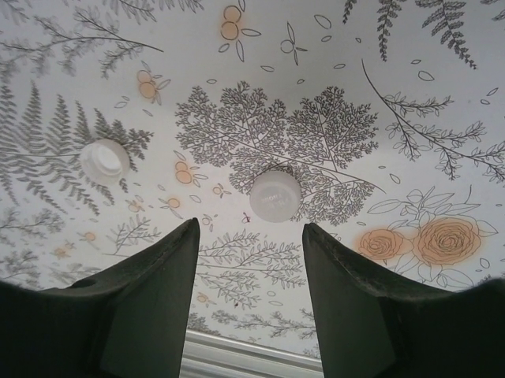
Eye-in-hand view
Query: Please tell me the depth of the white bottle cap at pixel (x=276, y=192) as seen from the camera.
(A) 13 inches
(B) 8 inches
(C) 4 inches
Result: B
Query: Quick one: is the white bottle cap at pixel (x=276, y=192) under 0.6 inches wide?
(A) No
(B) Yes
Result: A
